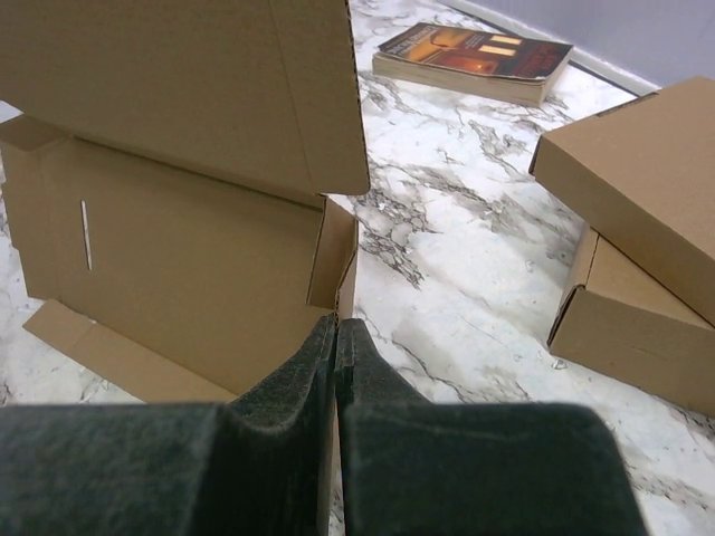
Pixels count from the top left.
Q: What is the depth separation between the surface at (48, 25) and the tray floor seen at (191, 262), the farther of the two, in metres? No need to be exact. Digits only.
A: 0.07
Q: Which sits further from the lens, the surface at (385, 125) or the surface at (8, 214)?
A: surface at (385, 125)
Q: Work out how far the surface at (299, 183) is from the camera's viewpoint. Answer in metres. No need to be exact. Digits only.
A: 0.16
